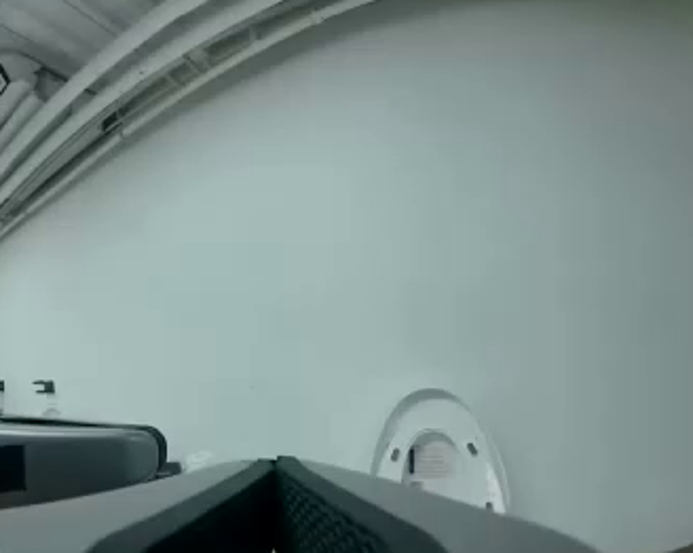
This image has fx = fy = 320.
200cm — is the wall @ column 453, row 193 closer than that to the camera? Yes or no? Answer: yes
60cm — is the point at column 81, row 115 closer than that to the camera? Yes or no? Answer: no
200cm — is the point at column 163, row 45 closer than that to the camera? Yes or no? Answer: yes
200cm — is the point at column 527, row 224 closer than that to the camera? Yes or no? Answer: yes
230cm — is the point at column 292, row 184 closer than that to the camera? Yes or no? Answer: yes
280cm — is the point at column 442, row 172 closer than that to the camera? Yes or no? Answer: yes
